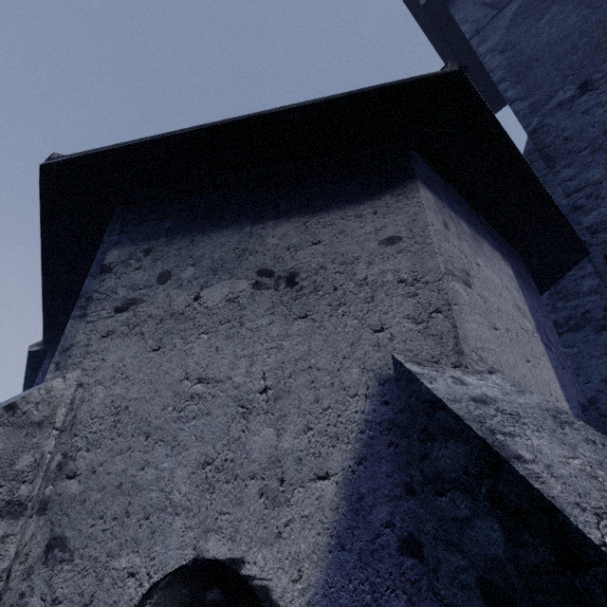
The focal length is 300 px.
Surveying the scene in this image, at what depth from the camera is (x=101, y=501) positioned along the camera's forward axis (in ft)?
6.58

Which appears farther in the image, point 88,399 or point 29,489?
point 88,399

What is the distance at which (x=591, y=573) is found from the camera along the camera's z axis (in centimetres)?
88

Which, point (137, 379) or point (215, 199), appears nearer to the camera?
point (137, 379)

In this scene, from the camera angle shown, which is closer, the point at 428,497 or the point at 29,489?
the point at 428,497

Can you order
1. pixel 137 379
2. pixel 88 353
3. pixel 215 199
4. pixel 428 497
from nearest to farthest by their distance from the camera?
1. pixel 428 497
2. pixel 137 379
3. pixel 88 353
4. pixel 215 199

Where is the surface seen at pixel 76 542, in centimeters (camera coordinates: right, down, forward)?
(-144, 151, 192)

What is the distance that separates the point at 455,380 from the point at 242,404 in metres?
1.38

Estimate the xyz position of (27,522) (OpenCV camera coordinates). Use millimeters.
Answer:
(-1863, 1473, 2045)

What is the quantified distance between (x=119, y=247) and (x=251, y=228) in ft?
4.90

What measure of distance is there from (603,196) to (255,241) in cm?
399

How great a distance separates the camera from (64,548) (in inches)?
75.4

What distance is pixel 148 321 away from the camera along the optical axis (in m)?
2.65

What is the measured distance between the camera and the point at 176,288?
2766 millimetres

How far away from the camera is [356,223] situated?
2.69 m

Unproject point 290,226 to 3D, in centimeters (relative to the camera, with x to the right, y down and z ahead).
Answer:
(-12, -72, 284)

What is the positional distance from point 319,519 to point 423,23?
11517 millimetres

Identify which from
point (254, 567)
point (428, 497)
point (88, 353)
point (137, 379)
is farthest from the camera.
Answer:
point (88, 353)

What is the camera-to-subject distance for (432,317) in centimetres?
213

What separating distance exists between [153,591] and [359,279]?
2.40 meters

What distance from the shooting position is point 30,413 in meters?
2.11

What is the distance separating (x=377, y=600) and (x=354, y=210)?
2.64m

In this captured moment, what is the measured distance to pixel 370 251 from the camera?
251 cm
